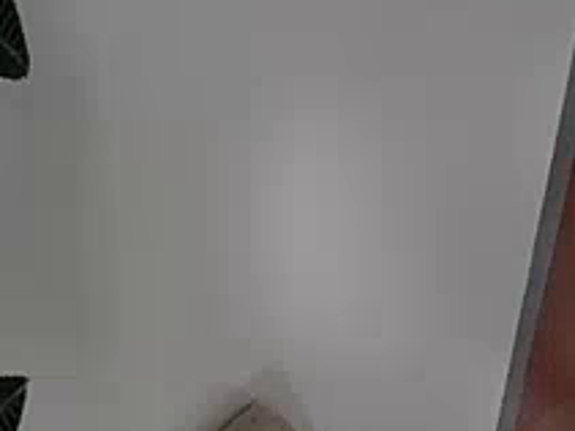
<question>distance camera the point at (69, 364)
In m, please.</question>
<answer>0.307 m from the camera.</answer>
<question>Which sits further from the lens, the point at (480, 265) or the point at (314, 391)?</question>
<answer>The point at (480, 265) is farther.</answer>
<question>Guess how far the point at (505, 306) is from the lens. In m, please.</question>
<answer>The point at (505, 306) sits about 0.563 m away.</answer>
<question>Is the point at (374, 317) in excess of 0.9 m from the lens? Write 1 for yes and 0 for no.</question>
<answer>0</answer>
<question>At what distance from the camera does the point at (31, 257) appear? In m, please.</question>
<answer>0.274 m or so.</answer>
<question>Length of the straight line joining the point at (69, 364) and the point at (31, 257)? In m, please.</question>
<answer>Roughly 0.068 m.</answer>
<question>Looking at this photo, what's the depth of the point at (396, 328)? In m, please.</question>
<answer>Close to 0.471 m.</answer>
